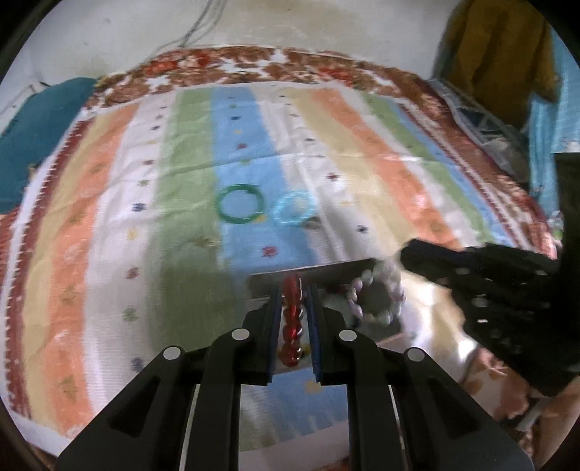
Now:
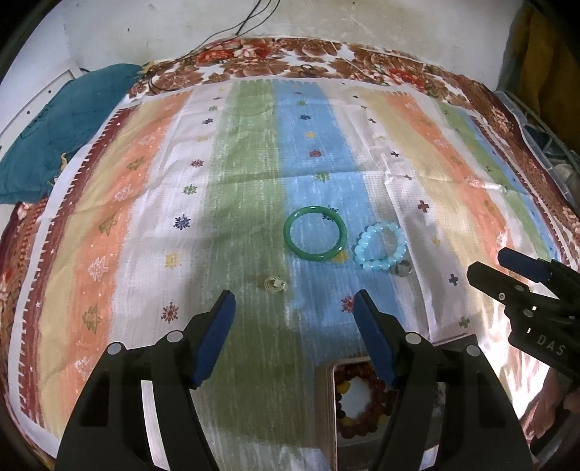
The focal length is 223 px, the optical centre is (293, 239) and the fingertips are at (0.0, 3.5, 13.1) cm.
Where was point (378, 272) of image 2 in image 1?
[292, 227]
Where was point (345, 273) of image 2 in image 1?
[265, 230]
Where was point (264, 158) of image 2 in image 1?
[201, 153]
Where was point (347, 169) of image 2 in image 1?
[266, 155]
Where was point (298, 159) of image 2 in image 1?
[228, 152]
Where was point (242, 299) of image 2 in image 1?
[185, 255]
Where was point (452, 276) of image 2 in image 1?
[361, 227]
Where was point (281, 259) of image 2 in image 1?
[214, 224]
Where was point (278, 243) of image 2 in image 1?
[212, 214]
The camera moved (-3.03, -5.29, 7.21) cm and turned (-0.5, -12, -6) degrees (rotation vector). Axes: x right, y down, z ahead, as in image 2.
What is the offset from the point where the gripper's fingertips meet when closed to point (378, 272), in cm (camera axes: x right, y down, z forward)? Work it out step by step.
Match in image 1: (292, 227)
Lens distortion: small
Without the rotation = (292, 227) rotated by (0.5, 12, 6) degrees = (341, 227)
Parallax in y = 227 - 272 = -45 px
Pixels from centre = 227 - 239 = -12 px
Depth = (focal length * move down - pixels from centre * move ahead) / parallax = (223 * (-5.29) - (-12) * 7.21) / (-45) = (-1179.67 - (-86.52)) / (-45) = -1093.15 / (-45) = 24.3 cm
Right of the camera ~ 9.8 cm
Down from the camera ~ 3.8 cm
Offset = (right, down, depth) - fingertips = (9.8, 3.8, 24.3) - (0.0, 3.5, 13.1) = (9.8, 0.3, 11.2) cm
If I closed now, would that point be between the fingertips? no
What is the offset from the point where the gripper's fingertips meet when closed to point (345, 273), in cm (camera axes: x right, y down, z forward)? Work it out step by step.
Match in image 1: (265, 230)
Lens distortion: small
Without the rotation = (265, 230) rotated by (0.5, 12, 6) degrees = (313, 228)
Parallax in y = 228 - 273 = -45 px
Pixels from centre = 228 - 239 = -11 px
Depth = (focal length * move down - pixels from centre * move ahead) / parallax = (223 * (-5.29) - (-11) * 7.21) / (-45) = (-1179.67 - (-79.31)) / (-45) = -1100.36 / (-45) = 24.5 cm
Right of the camera = (x - centre x) * depth / focal length = (345 - 293) * 24.5 / 223 = 5.7 cm
Down from the camera = (y - centre y) * depth / focal length = (273 - 239) * 24.5 / 223 = 3.7 cm
Offset = (right, down, depth) - fingertips = (5.7, 3.7, 24.5) - (0.0, 3.5, 13.1) = (5.7, 0.2, 11.4) cm
If I closed now, would that point be between the fingertips? no
